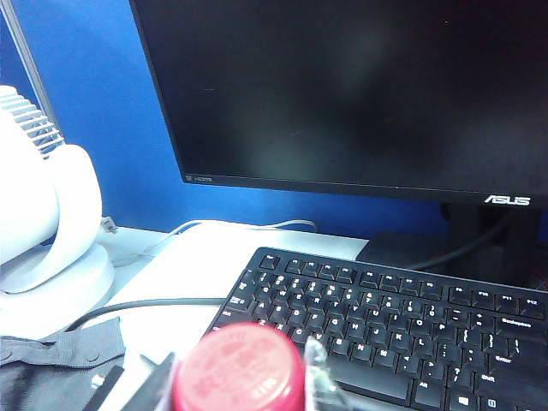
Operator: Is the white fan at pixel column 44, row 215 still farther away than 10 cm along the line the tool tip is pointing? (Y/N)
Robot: Y
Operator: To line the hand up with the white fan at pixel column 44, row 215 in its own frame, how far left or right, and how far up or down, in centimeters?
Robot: left 27.1; down 16.7
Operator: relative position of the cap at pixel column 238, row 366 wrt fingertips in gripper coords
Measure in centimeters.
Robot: left 0.1; down 0.1; back 0.3
